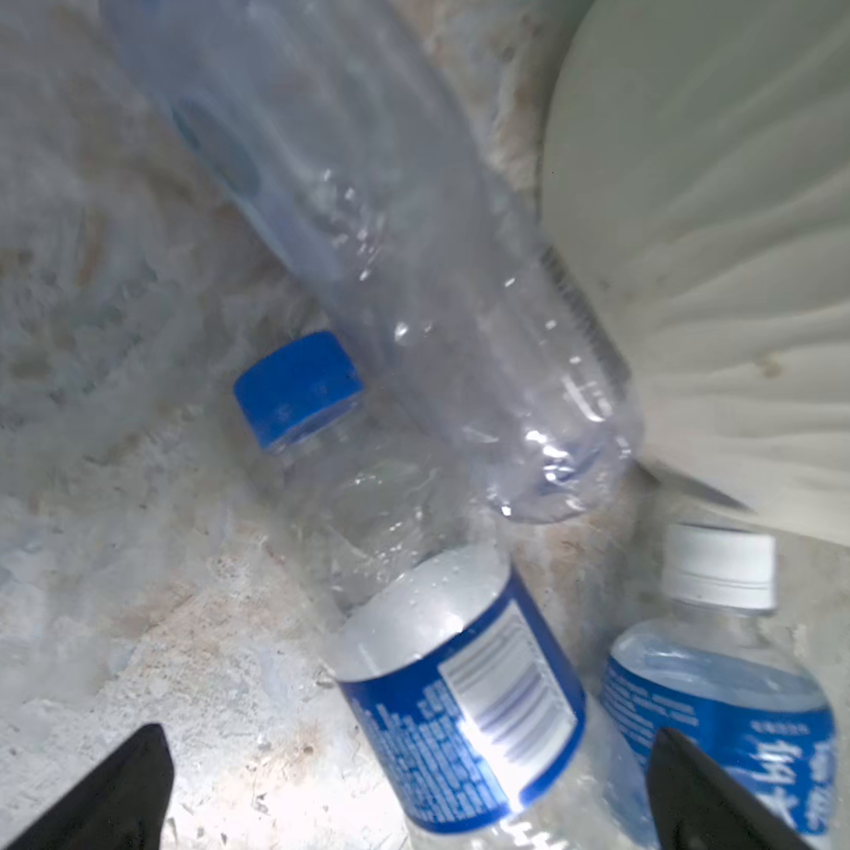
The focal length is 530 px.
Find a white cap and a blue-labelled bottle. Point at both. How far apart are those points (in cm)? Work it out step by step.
White cap: pixel (717, 560), depth ≈ 15.7 cm
Blue-labelled bottle: pixel (504, 755), depth ≈ 11.7 cm
Gap across the image ≈ 7.8 cm
Depth gap = 15.7 − 11.7 = 4.0 cm
Straight-line distance = √(gap across the image² + depth gap²) = √(7.8² + 4.0²) = 8.8 cm
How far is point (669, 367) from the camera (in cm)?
13.6
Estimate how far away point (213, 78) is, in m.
0.12
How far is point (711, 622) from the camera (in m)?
0.16
